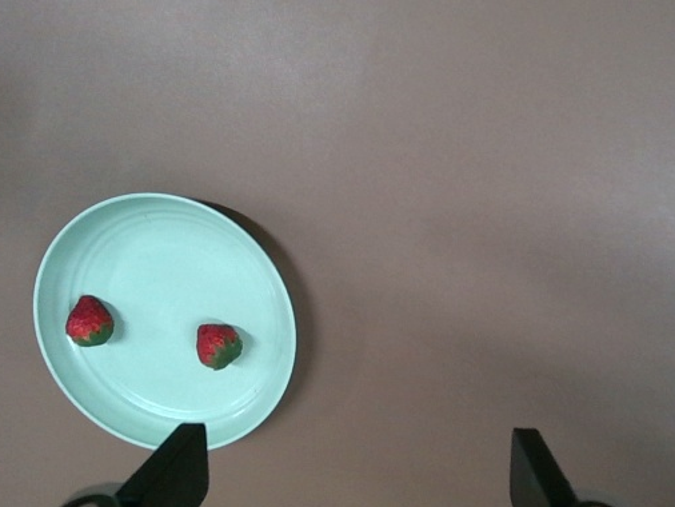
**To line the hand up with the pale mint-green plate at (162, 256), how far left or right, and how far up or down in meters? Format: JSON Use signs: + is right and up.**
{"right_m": -0.162, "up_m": 0.046}

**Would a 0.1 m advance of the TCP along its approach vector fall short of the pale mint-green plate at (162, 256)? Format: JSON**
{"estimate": true}

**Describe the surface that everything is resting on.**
It is a plain, smooth-looking brownish-grey surface.

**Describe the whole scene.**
A round, pale mint-green plate holding two red strawberries with green tops sits on a plain brownish-grey surface. Two black gripper fingers reach in from the bottom edge of the view, and the rest of the surface is empty.

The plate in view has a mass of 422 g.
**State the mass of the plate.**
422 g

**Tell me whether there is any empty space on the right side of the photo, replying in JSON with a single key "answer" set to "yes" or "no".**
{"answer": "yes"}

